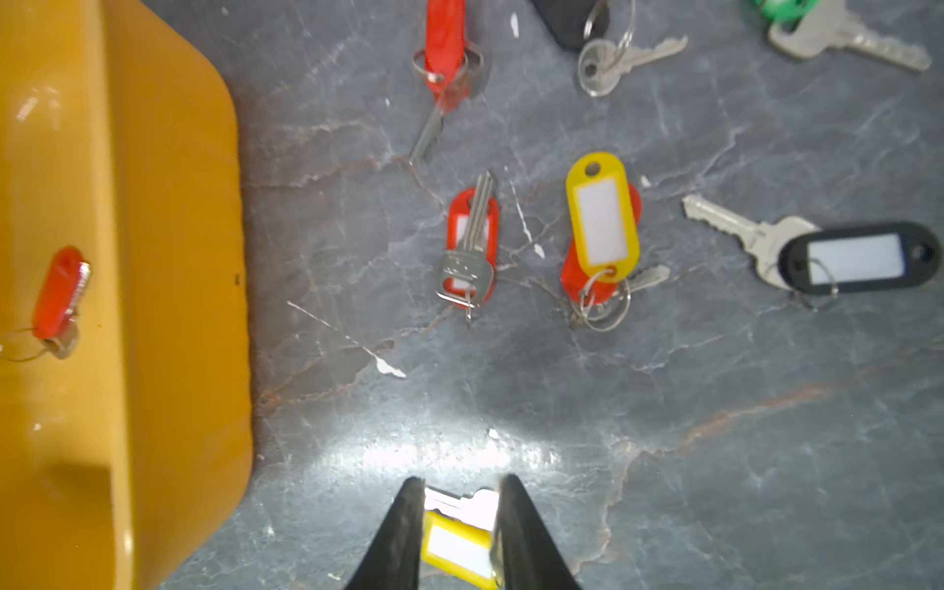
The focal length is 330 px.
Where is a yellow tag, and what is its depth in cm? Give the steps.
Location: (598, 187)
Opposite edges: (591, 153), (613, 282)
Span in pixels = √((613 − 591)² + (282 − 153)²) = 131 px
Physical span ≈ 5.0 cm
Distance from the camera = focal length × physical span / span in pixels = 330 × 5.0 / 131 = 12.6 cm
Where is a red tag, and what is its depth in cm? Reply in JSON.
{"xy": [460, 203], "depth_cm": 14.5}
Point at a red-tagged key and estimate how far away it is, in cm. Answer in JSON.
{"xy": [70, 271], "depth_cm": 17.7}
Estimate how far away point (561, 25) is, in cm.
13.4
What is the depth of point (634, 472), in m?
0.138
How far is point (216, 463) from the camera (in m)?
0.133
